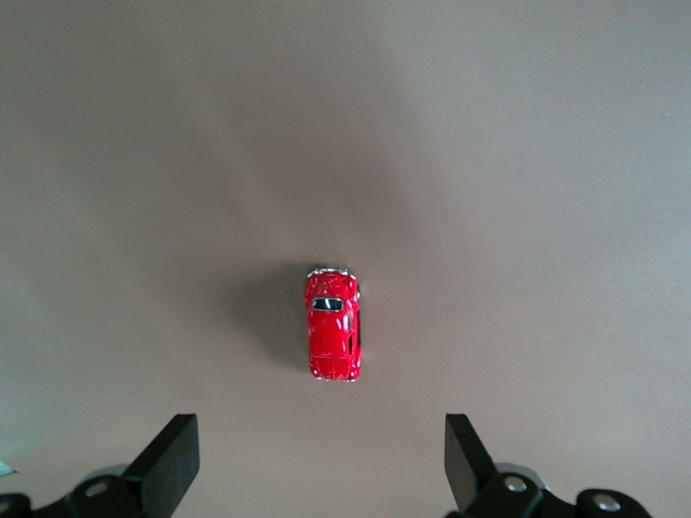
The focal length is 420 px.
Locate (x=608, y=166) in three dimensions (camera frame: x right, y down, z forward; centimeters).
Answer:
(18.4, -6.9, 29.4)

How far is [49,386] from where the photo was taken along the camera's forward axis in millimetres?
454

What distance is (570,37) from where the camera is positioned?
268 mm

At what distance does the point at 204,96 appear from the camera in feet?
1.029

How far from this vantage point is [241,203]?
1.125ft

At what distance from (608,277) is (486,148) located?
142 millimetres

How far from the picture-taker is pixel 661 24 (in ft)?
0.851

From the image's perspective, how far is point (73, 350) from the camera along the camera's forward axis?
429mm

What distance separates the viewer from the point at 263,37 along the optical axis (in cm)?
29.3

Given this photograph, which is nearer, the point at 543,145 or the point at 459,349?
the point at 543,145

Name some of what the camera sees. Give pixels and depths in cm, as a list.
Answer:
- toy (333,325): 34.2 cm

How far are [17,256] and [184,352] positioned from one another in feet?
0.587

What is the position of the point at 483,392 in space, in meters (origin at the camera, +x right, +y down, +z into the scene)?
(0.123, 0.118, 0.382)

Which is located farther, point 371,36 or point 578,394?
point 578,394

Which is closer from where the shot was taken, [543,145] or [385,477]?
[543,145]

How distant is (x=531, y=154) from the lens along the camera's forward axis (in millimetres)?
298

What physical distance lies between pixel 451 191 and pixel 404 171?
3.9 centimetres

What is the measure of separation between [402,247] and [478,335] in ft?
0.339
